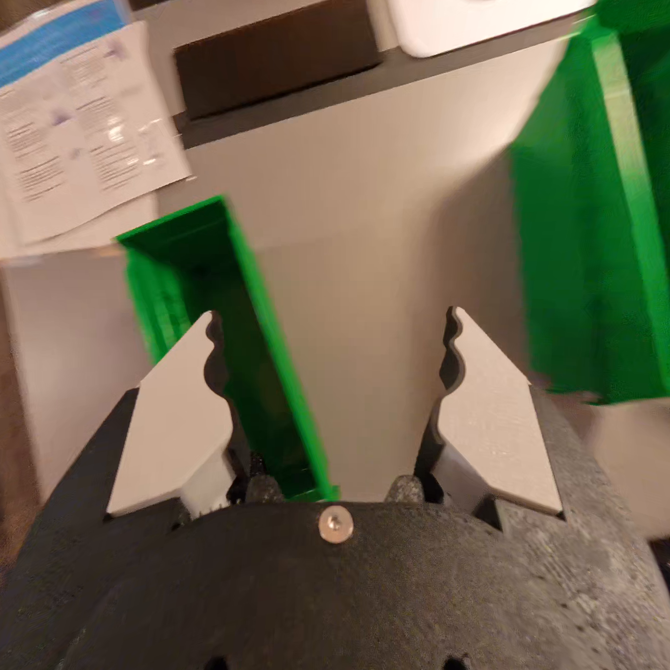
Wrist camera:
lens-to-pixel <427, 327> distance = 12.7 in.
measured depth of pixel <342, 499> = 12.8 in.
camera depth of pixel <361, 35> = 13.3 in.
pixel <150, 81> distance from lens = 13.9 in.
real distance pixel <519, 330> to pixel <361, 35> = 15.6 in.
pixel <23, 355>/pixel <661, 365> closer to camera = Pixel <661, 365>.
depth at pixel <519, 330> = 12.4 in.
